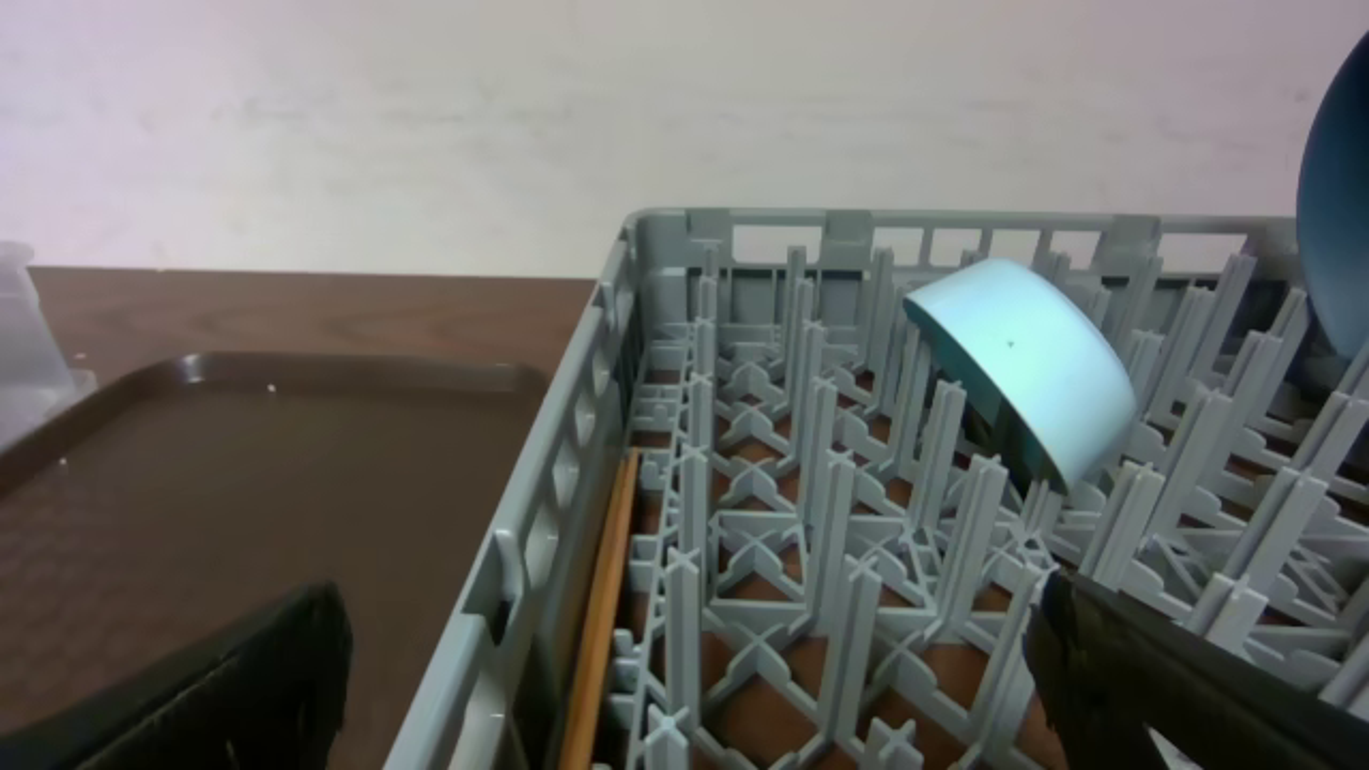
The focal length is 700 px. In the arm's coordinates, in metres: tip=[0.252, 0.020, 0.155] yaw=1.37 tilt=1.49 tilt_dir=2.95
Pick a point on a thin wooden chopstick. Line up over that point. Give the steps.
Thin wooden chopstick: at (595, 589)
Spot straight below the gripper: below the picture
Error right in the picture ≈ -0.039 m
Error up in the picture ≈ 0.141 m
Picture right, in the arm's axes = (cos(yaw), sin(yaw)) = (cos(1.37), sin(1.37)) = (0.199, 0.980)
Picture up, in the arm's axes = (-sin(yaw), cos(yaw)) = (-0.980, 0.199)
Move = error right × picture right + error up × picture up = -0.039 × (0.199, 0.980) + 0.141 × (-0.980, 0.199) = (-0.146, -0.010) m
New position = tip + move = (0.252, 0.020) + (-0.146, -0.010) = (0.106, 0.010) m
Length of the move = √((-0.146)² + (-0.010)²) = 0.146 m
Lined up before the move (within 0.02 m)? 0.146 ≥ 0.02, so no
